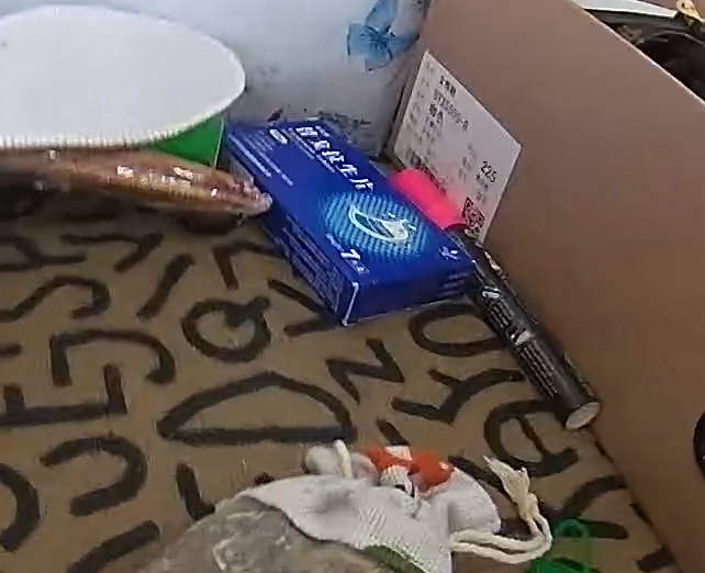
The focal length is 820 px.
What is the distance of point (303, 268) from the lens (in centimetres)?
28.8

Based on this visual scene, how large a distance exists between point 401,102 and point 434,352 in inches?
5.71

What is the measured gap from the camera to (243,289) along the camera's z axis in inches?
10.93

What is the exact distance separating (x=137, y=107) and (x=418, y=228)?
11.1 cm

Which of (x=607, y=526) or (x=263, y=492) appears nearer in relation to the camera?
(x=263, y=492)

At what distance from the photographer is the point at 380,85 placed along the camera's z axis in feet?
1.233

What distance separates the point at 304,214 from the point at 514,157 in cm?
8.4

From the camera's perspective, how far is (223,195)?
0.272 metres

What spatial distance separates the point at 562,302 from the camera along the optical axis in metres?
0.289

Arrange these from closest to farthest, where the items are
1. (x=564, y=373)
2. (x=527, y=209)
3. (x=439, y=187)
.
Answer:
(x=564, y=373) → (x=527, y=209) → (x=439, y=187)

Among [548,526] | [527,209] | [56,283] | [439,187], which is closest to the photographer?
[548,526]

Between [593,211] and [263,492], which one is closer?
[263,492]

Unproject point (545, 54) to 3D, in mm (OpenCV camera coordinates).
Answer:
(71, -85, 283)

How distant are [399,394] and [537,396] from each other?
55 mm

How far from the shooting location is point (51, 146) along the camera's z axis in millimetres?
239

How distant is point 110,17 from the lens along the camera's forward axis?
297 millimetres

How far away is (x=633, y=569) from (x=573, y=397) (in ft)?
0.210

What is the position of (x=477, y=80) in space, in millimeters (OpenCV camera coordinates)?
(52, -84, 323)

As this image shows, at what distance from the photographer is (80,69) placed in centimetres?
26.6

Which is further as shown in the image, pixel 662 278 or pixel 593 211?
pixel 593 211

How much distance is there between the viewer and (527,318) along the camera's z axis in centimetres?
29.3

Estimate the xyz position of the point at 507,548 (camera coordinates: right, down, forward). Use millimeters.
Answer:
(43, 69, 209)

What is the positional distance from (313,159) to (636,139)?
0.428ft
